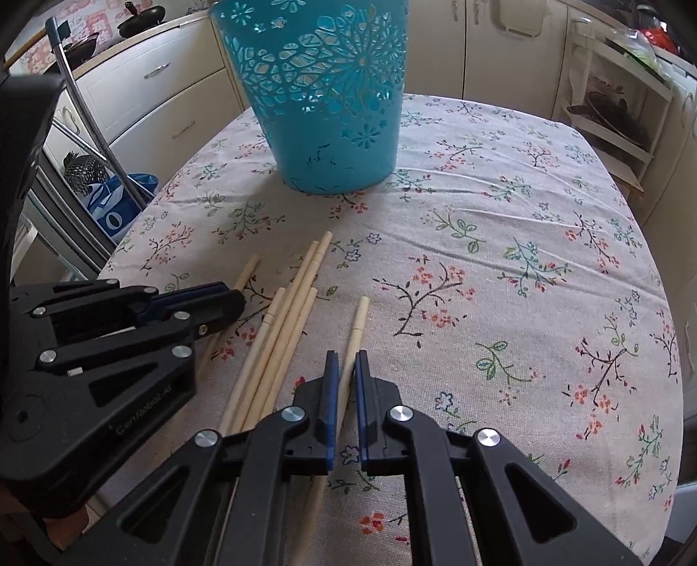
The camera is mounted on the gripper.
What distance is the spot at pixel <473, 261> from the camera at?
The camera is 156 millimetres from the spot at pixel <473, 261>.

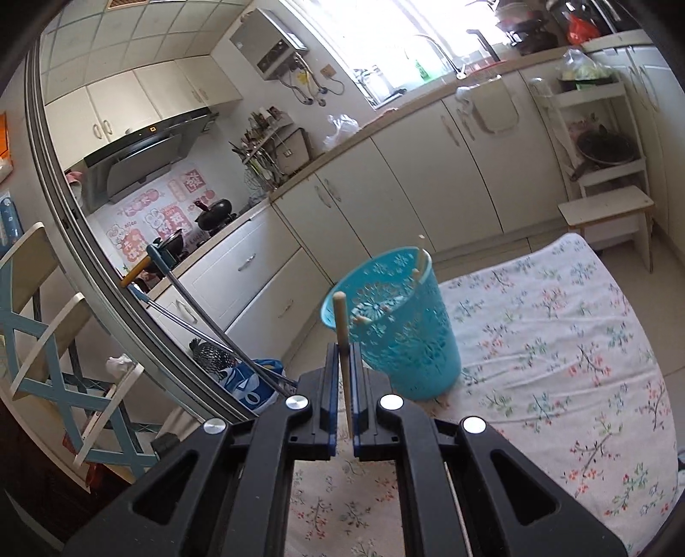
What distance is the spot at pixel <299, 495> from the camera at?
The camera is 265 millimetres from the spot at pixel <299, 495>.

